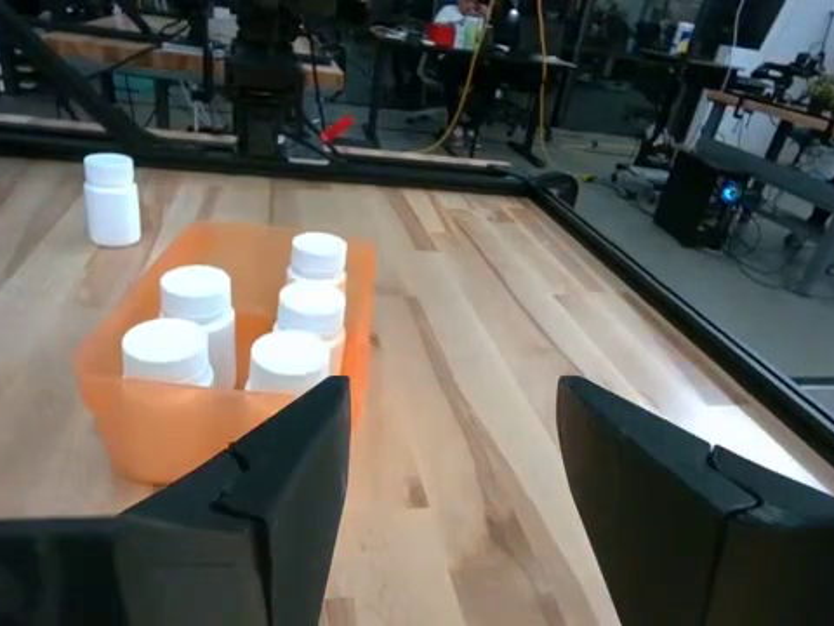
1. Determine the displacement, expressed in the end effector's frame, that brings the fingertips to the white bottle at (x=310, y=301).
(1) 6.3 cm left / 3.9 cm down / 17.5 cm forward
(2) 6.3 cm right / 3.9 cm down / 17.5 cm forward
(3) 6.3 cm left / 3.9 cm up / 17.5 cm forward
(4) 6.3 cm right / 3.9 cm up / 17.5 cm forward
(1) 6.3 cm left / 3.9 cm down / 17.5 cm forward
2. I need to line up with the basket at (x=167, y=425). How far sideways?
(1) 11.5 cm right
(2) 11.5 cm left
(2) 11.5 cm left
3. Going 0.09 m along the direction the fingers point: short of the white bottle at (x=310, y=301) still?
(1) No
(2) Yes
(2) Yes
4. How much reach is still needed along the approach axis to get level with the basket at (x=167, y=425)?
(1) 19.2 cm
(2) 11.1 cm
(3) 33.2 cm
(2) 11.1 cm
